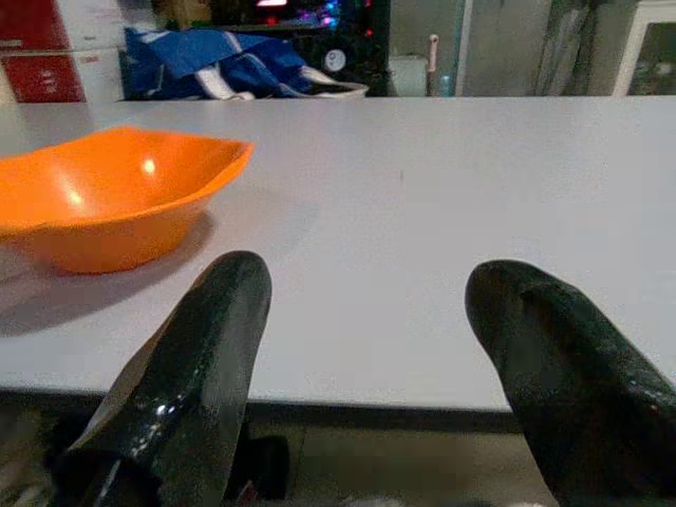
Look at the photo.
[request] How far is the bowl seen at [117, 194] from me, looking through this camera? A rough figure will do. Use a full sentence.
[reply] The depth at the bowl seen at [117, 194] is 32 centimetres.
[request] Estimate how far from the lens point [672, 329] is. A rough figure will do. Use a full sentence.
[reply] The camera is separated from point [672, 329] by 20 centimetres.
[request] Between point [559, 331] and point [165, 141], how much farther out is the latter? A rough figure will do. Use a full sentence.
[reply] Measured from the camera, point [165, 141] sits behind point [559, 331] by 26 centimetres.
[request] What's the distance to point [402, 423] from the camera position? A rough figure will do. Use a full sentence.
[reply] From the viewpoint of this photo, point [402, 423] is 17 centimetres away.
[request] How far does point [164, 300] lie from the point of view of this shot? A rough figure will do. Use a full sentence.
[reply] The estimated depth of point [164, 300] from the camera is 24 centimetres.
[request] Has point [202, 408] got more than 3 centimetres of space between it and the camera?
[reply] Yes
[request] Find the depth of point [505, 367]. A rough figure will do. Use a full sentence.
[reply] The camera is separated from point [505, 367] by 9 centimetres.
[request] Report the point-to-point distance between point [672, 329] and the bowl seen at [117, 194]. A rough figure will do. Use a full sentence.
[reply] The vector from point [672, 329] to the bowl seen at [117, 194] has a length of 35 centimetres.
